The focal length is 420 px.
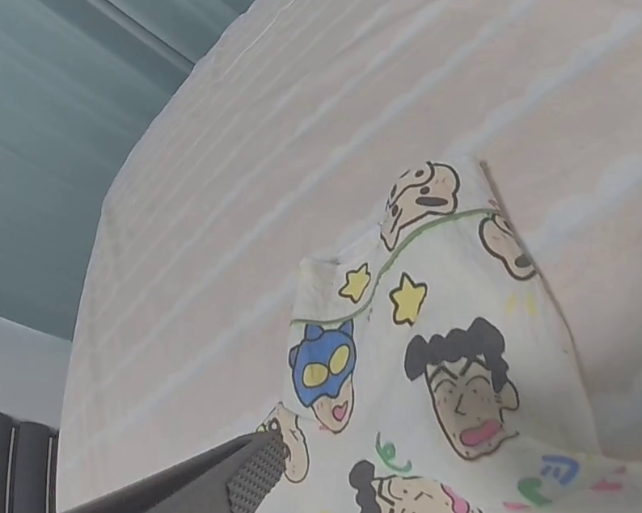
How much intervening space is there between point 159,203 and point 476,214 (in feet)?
1.93

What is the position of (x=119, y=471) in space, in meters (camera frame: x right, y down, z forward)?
(-0.224, 0.221, 0.425)

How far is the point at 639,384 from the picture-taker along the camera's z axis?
10.4 centimetres

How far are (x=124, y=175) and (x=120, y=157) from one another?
49.2 centimetres

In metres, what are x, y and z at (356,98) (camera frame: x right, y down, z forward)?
(0.024, -0.123, 0.317)

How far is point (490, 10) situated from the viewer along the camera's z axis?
0.777 feet

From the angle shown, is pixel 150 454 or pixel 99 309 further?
pixel 99 309

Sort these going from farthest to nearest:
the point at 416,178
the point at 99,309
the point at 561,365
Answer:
the point at 99,309, the point at 416,178, the point at 561,365

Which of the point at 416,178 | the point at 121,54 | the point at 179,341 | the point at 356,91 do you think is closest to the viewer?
the point at 416,178

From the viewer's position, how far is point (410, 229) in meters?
0.18

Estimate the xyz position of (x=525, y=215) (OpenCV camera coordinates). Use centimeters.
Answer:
(8.6, -1.7, 16.2)

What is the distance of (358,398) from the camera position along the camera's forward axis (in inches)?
7.23

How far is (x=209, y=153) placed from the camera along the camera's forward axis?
1.828ft

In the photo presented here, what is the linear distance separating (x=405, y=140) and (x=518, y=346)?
6.15 inches

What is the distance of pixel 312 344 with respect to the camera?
0.714 ft

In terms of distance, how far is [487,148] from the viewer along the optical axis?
194 millimetres

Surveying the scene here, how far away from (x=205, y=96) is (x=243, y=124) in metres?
0.30

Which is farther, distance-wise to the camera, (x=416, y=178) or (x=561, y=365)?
(x=416, y=178)

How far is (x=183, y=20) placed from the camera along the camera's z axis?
1.17m

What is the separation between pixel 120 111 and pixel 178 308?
1193mm

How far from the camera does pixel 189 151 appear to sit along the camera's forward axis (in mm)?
649

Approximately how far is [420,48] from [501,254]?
20.0 cm

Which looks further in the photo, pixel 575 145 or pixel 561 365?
pixel 575 145
